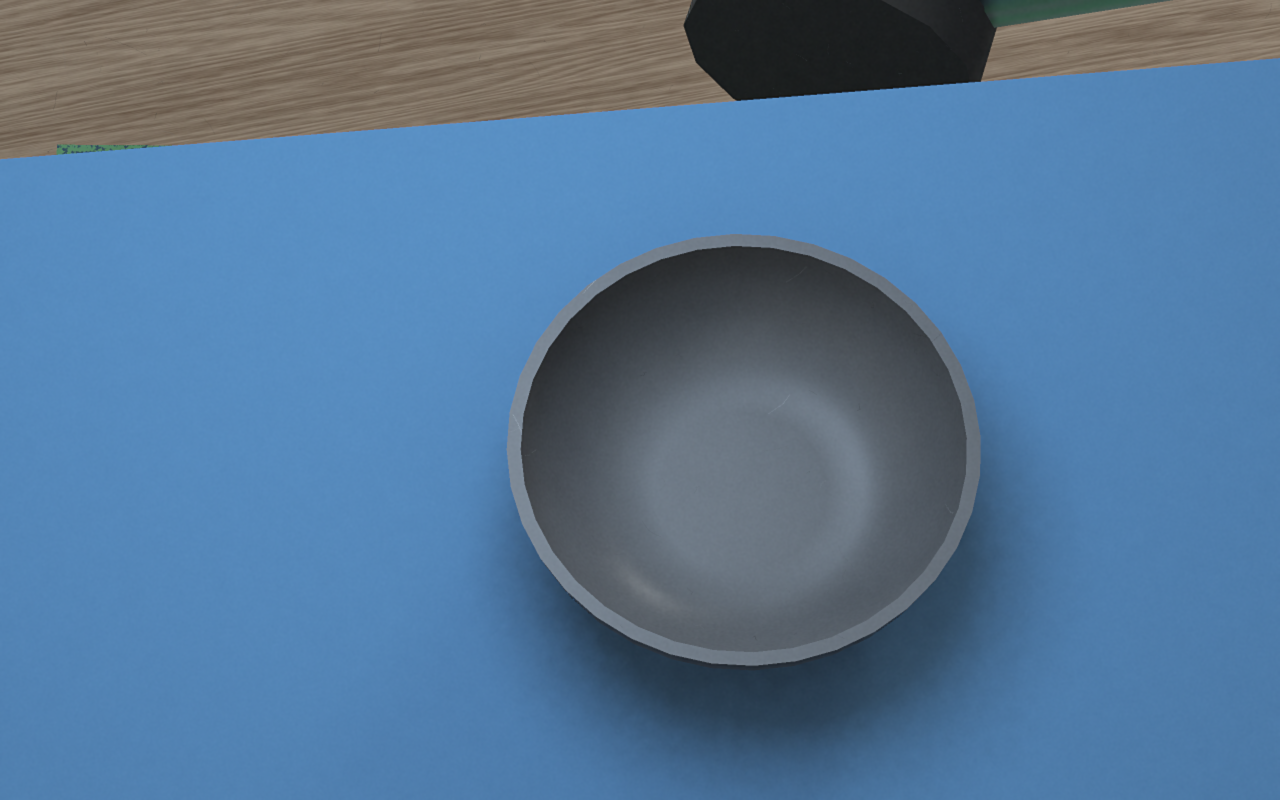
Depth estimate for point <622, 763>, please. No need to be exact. Roughly 75 centimetres
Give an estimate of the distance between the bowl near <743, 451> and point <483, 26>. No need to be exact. Roughly 150 centimetres
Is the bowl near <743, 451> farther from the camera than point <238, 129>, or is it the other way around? Point <238, 129>
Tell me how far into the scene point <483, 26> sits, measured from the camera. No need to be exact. Roughly 225 centimetres
